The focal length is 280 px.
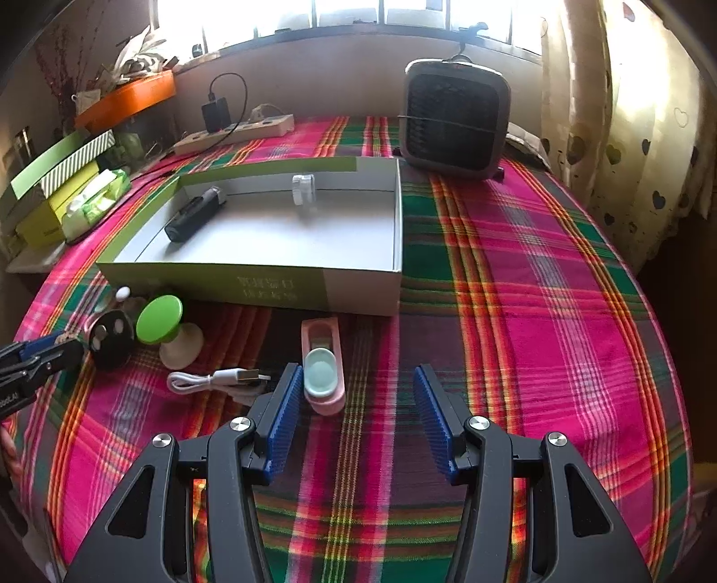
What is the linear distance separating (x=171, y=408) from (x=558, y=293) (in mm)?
264

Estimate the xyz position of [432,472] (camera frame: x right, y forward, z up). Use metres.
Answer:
(0.034, 0.102, -0.076)

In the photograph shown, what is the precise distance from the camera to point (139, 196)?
0.311m

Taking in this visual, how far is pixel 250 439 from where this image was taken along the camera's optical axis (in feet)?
0.235

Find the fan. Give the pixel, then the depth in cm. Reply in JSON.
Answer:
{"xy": [455, 119], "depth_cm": 22.2}

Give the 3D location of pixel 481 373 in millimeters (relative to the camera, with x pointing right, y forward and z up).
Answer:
(66, 132, -38)

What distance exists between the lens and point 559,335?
142mm

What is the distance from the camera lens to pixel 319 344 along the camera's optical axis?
0.134 metres

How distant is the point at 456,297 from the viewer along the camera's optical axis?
0.166 meters

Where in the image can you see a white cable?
(211,381)

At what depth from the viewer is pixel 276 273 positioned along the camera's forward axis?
0.137 metres

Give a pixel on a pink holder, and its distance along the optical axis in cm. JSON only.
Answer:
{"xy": [324, 372], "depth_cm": 11.6}

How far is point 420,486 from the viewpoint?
9.8cm

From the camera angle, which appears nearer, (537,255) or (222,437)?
(222,437)

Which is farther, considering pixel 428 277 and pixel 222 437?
pixel 428 277

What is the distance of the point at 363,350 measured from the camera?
0.144 meters

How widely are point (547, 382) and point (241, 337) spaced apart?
0.179m

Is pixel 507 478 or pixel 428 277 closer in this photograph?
pixel 507 478

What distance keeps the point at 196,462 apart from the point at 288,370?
0.181ft

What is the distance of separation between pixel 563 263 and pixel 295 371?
22.2cm
